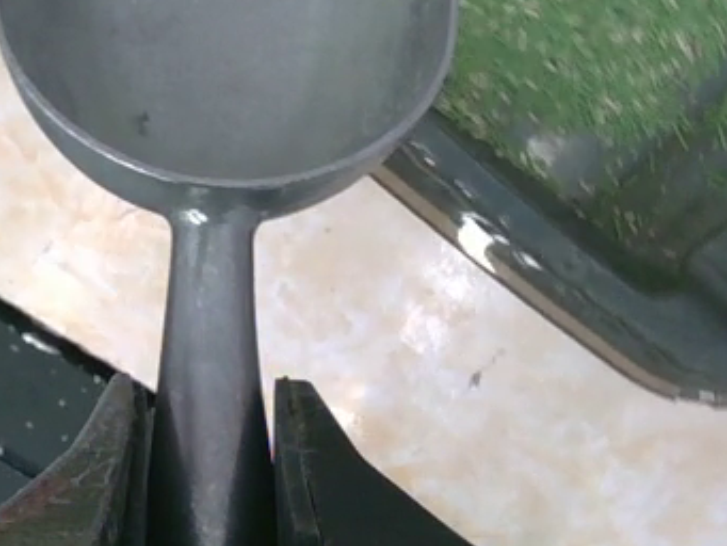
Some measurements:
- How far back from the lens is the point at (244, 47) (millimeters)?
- 167 mm from the camera.
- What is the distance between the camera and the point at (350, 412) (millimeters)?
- The camera is 417 mm from the point at (350, 412).
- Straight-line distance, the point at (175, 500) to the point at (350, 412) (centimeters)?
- Looks like 30.1 cm.
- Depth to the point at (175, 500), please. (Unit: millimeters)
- 118 mm, roughly.
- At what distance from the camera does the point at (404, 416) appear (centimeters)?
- Roughly 41.9 cm.
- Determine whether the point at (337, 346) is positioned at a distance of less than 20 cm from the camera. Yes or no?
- no
